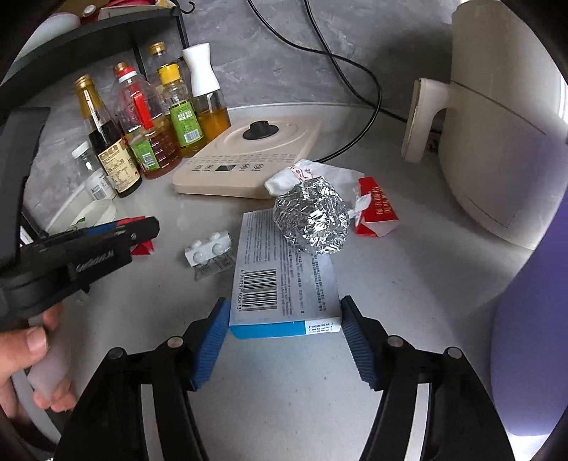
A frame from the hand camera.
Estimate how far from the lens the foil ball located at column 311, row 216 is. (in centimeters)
About 11.3 centimetres.
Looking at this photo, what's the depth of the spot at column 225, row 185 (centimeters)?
About 22.2 centimetres.
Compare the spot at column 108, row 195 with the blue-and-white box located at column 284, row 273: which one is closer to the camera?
The blue-and-white box located at column 284, row 273.
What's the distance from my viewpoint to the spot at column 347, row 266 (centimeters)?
About 16.8 centimetres.
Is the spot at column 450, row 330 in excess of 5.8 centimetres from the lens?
Yes.
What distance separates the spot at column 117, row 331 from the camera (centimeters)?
About 15.1 centimetres.
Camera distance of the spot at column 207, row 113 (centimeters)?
About 32.4 centimetres.
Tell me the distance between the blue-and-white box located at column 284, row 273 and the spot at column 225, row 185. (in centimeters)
About 13.6 centimetres.
